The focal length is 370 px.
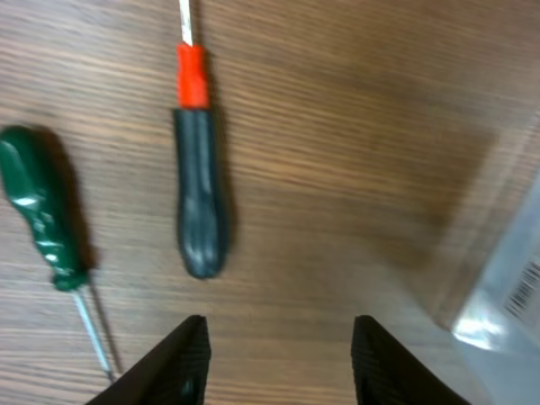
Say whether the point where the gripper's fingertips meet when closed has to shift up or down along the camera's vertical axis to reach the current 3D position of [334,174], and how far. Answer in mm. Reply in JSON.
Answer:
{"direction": "up", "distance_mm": 47}

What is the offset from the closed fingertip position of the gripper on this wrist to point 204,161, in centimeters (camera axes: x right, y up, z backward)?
(-2.9, 5.1, -5.5)

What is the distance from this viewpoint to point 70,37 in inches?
5.76

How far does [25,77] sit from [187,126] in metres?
0.069

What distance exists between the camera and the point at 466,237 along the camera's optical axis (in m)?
0.188

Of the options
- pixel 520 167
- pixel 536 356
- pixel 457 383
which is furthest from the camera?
pixel 457 383

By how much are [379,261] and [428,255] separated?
2.7cm

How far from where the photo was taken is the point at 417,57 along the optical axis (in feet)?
0.517

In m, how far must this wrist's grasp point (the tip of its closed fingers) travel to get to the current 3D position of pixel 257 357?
0.119

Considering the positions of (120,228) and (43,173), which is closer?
(43,173)

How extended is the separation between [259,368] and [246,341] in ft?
0.066

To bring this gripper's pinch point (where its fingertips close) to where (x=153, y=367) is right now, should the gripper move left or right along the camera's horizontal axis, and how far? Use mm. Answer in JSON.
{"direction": "left", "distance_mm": 24}

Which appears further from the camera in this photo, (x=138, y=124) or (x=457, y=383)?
(x=457, y=383)

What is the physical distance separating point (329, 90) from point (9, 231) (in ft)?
0.516

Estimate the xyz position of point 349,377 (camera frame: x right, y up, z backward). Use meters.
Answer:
(0.047, -0.103, -0.212)

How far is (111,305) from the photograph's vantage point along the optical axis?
18.5cm

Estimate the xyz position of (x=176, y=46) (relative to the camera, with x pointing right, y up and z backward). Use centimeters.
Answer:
(-3.8, 6.3, -15.0)

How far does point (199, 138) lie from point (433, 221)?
0.403ft

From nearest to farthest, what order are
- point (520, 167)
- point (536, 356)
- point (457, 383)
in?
1. point (536, 356)
2. point (520, 167)
3. point (457, 383)

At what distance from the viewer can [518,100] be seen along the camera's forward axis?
16.7 cm

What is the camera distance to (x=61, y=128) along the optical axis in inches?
6.17

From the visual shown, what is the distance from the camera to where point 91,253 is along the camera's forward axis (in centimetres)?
17.6

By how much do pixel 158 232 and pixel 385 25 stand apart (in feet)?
0.450

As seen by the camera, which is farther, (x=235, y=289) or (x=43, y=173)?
(x=235, y=289)

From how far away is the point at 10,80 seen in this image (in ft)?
0.491

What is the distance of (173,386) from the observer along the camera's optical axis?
0.068 m

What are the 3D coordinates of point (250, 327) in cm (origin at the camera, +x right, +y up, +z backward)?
(-1.0, -6.7, -19.6)
